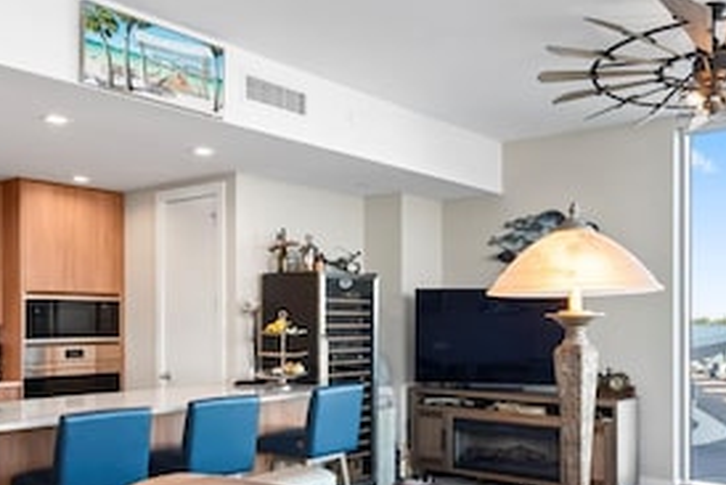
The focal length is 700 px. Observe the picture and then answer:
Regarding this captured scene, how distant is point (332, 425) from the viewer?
4281 millimetres

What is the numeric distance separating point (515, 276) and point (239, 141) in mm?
3377

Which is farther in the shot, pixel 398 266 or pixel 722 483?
pixel 398 266

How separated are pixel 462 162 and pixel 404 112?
72cm

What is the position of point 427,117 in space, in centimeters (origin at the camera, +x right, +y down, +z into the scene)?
(54, -92, 548)

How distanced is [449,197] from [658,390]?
2.55 meters

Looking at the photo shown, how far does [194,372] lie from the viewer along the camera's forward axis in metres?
6.01

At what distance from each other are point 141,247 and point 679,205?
177 inches

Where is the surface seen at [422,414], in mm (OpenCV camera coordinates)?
(547, 1523, 6108)

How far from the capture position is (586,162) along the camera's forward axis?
5564 mm

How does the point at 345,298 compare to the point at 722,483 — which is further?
the point at 345,298

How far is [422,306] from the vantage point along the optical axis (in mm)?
6150

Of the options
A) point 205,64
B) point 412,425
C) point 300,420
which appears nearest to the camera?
point 205,64

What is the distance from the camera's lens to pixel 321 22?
3.92 meters

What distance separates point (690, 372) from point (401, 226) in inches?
109

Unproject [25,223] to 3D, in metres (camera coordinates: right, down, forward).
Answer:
(-2.49, -0.08, 6.35)

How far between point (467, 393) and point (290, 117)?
8.84 ft

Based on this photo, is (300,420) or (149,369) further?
(149,369)

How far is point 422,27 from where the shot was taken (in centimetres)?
388

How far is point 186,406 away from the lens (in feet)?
13.3

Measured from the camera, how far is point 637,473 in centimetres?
497

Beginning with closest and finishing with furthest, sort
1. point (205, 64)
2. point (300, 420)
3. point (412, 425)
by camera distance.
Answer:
point (205, 64)
point (300, 420)
point (412, 425)

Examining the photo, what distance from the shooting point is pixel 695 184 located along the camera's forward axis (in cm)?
504
